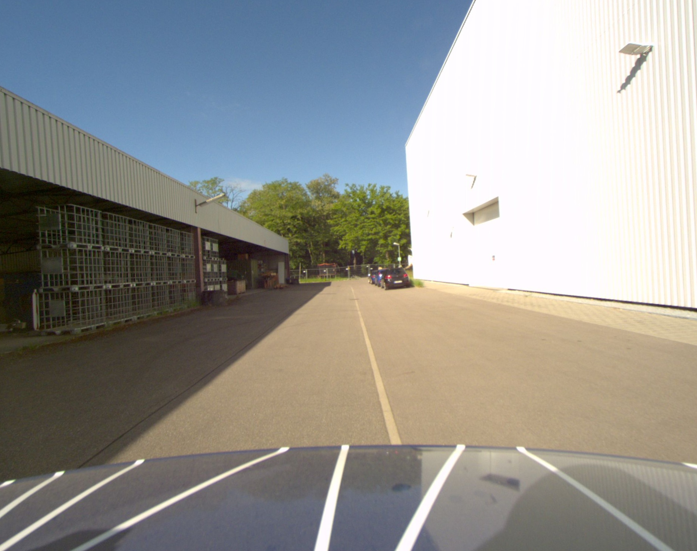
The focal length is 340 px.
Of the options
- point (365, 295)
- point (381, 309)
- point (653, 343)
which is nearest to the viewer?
point (653, 343)

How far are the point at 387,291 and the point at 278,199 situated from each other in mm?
36060

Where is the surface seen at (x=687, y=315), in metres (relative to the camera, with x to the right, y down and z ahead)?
(7.31, 0.86, 7.43)

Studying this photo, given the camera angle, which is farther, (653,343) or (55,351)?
(55,351)

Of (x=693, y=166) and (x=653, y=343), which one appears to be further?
(x=693, y=166)

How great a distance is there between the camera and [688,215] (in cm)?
712

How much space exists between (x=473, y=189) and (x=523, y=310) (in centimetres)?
1019

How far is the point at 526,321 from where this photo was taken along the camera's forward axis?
342 inches

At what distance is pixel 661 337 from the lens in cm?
612

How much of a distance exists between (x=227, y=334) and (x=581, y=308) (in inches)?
391

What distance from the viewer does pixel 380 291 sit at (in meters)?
23.3

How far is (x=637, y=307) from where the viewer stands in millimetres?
8616

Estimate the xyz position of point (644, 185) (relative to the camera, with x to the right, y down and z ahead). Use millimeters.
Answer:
(6966, -2105, 8113)

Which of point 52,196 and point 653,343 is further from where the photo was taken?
point 52,196

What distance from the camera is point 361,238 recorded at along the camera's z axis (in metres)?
56.0

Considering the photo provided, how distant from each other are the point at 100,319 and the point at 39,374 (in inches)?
228

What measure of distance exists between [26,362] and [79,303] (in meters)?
3.16

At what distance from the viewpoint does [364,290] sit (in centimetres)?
2574

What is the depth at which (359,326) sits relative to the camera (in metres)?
10.1

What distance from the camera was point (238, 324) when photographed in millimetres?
11001

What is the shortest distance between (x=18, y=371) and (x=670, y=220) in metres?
13.5

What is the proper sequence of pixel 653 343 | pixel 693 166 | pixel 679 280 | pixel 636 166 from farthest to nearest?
1. pixel 636 166
2. pixel 679 280
3. pixel 693 166
4. pixel 653 343

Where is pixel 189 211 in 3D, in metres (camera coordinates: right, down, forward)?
(-7.38, -2.95, 15.83)
